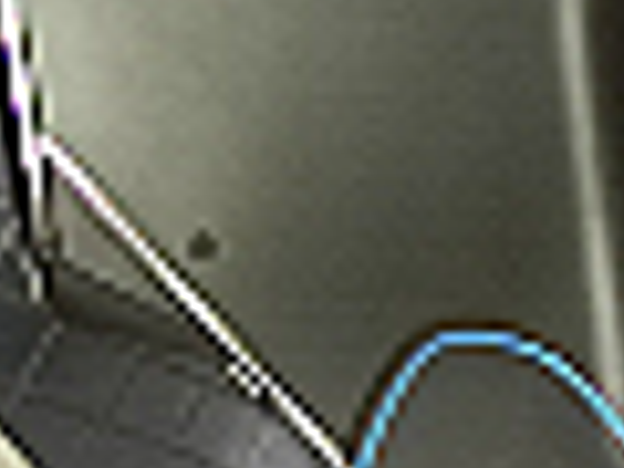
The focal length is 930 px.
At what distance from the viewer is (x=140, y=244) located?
0.318 metres

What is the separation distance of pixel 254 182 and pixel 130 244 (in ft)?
0.150

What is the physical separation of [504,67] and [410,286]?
87 mm

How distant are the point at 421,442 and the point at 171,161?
0.133 meters

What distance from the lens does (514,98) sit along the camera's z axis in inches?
13.26

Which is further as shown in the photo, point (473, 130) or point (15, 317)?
point (15, 317)

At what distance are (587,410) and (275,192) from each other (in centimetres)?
14.7

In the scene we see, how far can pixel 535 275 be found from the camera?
13.48 inches

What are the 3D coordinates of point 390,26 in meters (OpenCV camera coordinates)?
(0.028, -0.073, 0.329)

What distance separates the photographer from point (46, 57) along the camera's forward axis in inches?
12.31

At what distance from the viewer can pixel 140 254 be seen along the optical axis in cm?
32.0

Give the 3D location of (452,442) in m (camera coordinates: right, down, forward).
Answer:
(0.052, 0.078, 0.340)

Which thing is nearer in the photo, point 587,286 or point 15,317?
point 587,286

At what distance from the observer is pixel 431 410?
338 mm

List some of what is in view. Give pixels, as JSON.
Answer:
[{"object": "blue cable", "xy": [483, 338]}]

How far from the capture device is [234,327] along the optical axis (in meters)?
0.323

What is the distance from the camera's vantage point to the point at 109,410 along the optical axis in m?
0.651
